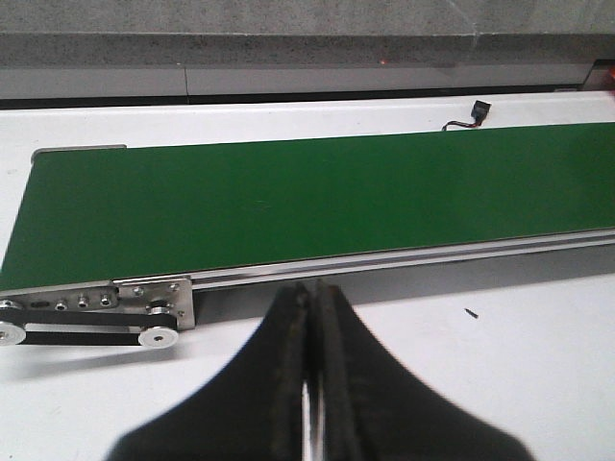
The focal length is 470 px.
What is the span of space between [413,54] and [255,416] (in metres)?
0.617

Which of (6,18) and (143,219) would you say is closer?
(143,219)

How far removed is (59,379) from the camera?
13.65 inches

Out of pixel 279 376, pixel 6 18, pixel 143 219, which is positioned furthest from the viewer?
pixel 6 18

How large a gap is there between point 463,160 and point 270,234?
21.2cm

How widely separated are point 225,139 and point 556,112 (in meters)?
0.467

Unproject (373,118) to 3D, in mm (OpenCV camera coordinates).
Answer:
(86, -120, 626)

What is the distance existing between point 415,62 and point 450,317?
1.183 feet

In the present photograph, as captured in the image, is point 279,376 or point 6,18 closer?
point 279,376

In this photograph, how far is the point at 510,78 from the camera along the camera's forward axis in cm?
69.4

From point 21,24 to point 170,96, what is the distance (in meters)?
0.173

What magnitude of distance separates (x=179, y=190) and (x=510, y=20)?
52.2cm

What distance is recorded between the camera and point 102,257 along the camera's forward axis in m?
0.344

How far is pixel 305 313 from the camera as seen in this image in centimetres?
10.2

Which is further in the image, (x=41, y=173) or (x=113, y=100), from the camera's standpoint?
(x=113, y=100)

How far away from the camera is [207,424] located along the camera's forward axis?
0.061 meters

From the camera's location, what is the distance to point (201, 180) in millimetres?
412

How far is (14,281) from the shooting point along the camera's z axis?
32.2 centimetres

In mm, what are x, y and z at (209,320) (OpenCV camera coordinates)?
(-82, 92, 393)

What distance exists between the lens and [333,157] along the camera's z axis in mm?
449

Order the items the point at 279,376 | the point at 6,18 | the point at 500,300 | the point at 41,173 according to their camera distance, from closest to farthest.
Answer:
the point at 279,376 → the point at 41,173 → the point at 500,300 → the point at 6,18

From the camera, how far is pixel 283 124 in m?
0.599

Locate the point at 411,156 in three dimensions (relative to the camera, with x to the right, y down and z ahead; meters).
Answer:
(0.101, -0.052, 0.459)
